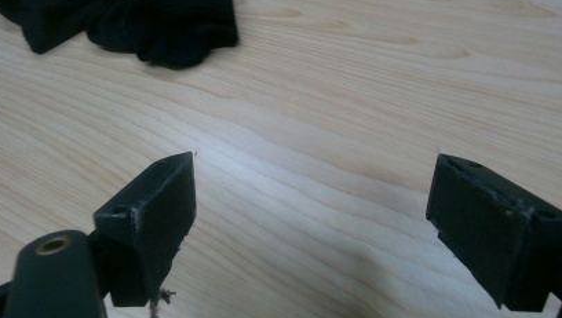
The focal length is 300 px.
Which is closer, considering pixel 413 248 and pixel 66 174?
pixel 413 248

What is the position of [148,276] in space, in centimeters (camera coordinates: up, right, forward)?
(-2.7, -3.0, 6.8)

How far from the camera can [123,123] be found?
177 mm

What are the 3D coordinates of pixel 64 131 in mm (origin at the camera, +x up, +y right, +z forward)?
(16, -128, 176)

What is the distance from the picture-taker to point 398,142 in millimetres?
157

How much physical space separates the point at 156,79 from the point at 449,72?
0.19 m

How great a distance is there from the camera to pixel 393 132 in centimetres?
16.0

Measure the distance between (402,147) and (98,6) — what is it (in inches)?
9.76

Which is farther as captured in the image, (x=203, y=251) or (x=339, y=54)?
(x=339, y=54)

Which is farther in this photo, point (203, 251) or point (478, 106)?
point (478, 106)

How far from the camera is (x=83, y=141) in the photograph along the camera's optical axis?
0.17m

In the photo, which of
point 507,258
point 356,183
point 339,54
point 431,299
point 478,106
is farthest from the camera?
point 339,54

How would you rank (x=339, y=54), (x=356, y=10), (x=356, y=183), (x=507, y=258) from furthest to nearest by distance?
(x=356, y=10) → (x=339, y=54) → (x=356, y=183) → (x=507, y=258)

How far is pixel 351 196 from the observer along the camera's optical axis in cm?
14.3

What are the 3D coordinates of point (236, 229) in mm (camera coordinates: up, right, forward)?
(-32, -20, 137)

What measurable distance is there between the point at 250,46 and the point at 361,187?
0.13 m

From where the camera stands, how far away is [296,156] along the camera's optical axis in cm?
15.6

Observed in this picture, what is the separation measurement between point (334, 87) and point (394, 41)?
0.196 feet

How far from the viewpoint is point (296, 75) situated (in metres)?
0.19

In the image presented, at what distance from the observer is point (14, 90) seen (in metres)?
0.20

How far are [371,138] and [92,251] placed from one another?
0.439 ft

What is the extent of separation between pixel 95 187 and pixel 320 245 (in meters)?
0.12

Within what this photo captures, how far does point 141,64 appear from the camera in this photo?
0.20m
